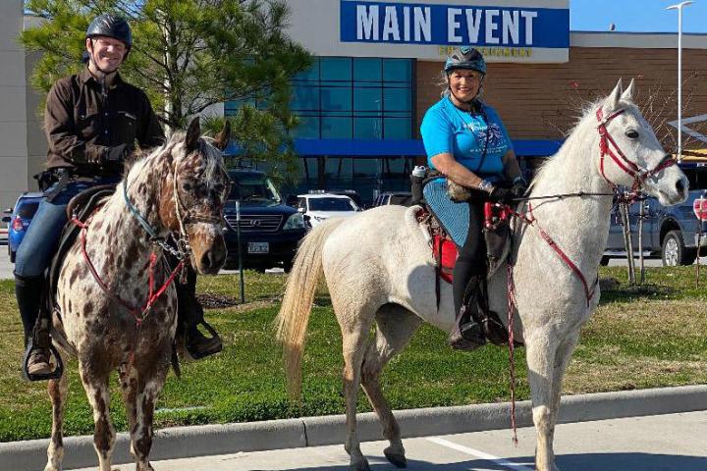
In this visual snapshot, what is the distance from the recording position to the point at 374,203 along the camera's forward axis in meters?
38.2

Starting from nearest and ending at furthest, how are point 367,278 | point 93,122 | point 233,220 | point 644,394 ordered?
point 93,122
point 367,278
point 644,394
point 233,220

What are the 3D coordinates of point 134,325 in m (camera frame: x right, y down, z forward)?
(-1.17, 0.48, 5.46)

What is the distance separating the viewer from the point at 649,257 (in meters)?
26.0

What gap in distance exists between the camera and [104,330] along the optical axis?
5441 mm

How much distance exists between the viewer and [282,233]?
2011 cm

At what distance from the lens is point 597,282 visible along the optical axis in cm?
643

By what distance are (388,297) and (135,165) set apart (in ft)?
7.64

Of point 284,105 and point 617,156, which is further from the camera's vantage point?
point 284,105

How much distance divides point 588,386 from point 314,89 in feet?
148

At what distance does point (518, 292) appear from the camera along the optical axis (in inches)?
250

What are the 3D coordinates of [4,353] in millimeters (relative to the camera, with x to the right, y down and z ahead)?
(-3571, 1210, 10500)

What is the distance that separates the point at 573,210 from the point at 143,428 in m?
2.83

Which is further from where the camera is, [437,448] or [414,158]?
[414,158]

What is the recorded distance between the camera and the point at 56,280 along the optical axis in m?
5.89

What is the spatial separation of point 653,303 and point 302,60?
6415mm

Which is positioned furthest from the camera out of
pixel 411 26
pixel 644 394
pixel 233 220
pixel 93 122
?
pixel 411 26

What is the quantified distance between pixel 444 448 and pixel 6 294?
10.0 m

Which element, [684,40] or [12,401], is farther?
[684,40]

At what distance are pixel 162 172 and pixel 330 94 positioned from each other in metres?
48.4

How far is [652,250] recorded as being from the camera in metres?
23.4

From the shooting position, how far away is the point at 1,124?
1853 inches

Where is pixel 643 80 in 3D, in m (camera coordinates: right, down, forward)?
(15.89, -8.47, 56.22)
